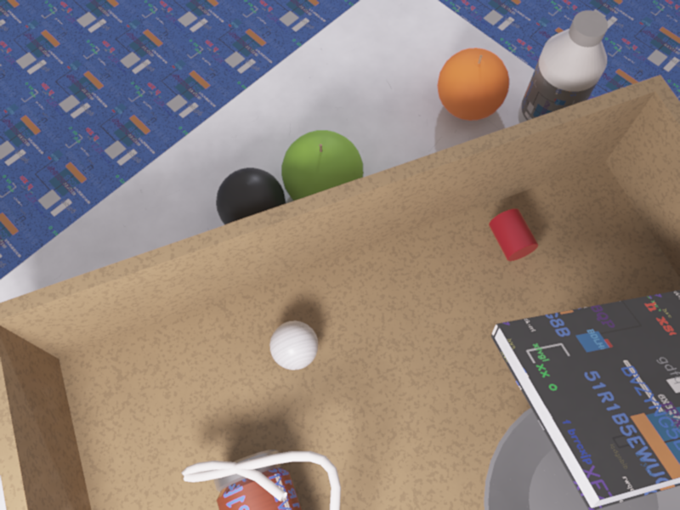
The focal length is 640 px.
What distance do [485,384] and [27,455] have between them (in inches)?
14.74

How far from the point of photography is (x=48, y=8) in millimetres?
1590

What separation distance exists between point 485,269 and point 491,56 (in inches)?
8.47

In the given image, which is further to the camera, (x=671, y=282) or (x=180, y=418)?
(x=671, y=282)

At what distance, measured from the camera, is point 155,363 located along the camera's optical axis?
0.584 meters

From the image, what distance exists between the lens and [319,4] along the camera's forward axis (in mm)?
1584

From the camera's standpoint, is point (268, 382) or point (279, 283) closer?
point (268, 382)

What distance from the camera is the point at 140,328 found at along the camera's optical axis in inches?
23.42

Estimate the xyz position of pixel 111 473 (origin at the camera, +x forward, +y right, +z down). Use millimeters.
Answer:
(547, -196, 188)

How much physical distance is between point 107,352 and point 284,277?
0.177 meters

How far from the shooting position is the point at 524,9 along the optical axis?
5.148ft

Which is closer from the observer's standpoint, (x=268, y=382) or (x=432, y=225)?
(x=268, y=382)

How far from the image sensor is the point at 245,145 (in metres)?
0.678

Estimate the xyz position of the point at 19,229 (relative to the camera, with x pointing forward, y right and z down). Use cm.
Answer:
(135.1, -68.1, -5.3)

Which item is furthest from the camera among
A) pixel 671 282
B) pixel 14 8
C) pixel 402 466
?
pixel 14 8

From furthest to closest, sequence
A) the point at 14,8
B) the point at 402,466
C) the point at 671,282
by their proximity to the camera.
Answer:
1. the point at 14,8
2. the point at 671,282
3. the point at 402,466

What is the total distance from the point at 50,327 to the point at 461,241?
1.247ft

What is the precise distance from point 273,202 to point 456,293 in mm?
194

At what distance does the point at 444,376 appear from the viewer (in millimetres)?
576

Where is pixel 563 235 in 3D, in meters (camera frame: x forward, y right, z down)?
(0.629, 0.221, -0.020)

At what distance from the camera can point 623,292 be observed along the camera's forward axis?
605mm

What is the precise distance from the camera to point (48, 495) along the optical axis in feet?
1.531

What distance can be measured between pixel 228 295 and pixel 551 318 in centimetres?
29.3
